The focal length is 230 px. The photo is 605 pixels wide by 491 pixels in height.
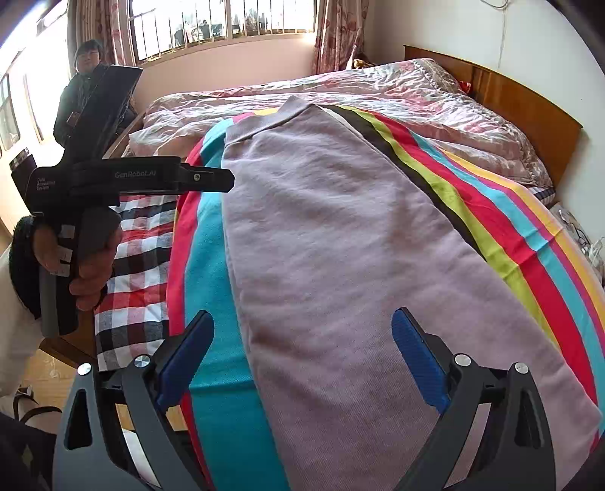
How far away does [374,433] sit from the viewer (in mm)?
95

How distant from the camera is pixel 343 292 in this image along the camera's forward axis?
0.154 metres

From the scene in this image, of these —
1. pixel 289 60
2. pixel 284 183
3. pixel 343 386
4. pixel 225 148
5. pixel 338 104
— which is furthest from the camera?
pixel 289 60

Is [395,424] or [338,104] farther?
[338,104]

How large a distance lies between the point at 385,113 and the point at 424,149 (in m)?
0.663

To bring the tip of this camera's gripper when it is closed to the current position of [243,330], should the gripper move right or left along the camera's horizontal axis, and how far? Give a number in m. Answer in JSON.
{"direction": "left", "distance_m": 0.042}

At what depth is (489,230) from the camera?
0.214 metres

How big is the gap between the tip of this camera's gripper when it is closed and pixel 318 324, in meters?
0.018

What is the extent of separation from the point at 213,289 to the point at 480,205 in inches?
12.94

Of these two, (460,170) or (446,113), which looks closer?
(460,170)

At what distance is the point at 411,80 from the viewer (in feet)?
3.495

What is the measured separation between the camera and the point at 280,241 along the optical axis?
0.609 feet

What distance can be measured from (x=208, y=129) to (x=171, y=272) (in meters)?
0.502

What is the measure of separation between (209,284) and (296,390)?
110 mm

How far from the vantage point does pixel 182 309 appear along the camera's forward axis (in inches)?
6.58

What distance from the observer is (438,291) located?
153 mm

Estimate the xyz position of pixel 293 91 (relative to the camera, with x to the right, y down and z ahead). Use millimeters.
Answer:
(-64, -879, 1074)

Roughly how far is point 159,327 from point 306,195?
34.0cm

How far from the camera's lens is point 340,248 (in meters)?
0.175

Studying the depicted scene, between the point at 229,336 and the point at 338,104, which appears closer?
the point at 229,336

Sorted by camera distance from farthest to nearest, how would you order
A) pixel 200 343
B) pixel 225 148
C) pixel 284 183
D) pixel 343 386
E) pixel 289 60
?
pixel 289 60, pixel 225 148, pixel 284 183, pixel 343 386, pixel 200 343

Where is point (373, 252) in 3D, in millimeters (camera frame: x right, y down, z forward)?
(51, 2, 169)

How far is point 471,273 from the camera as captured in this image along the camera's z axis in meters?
0.159

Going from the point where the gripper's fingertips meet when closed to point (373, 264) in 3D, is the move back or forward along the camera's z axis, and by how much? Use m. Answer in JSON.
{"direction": "forward", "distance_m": 0.034}

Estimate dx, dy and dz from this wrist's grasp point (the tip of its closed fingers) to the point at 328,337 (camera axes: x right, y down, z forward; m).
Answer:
(0.013, 0.017, 0.006)

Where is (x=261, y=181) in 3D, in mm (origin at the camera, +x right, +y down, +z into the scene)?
(-43, -70, 226)

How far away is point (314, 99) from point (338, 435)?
118.1 centimetres
